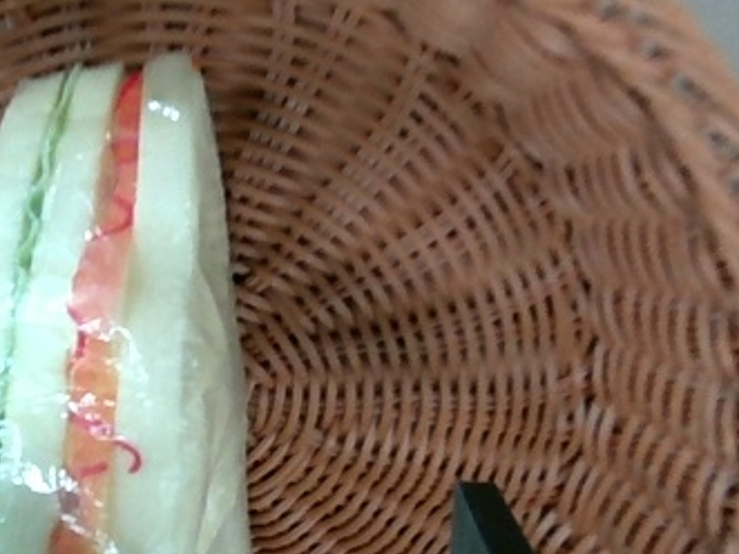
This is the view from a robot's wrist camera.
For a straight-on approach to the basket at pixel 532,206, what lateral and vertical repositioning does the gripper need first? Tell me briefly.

7.8 centimetres right and 4.6 centimetres up.

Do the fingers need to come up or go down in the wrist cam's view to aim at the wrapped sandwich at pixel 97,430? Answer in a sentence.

Camera frame says up.

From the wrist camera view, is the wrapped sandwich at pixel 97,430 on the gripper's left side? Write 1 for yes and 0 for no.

1

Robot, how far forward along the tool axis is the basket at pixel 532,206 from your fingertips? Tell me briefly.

6.1 centimetres along the approach axis.

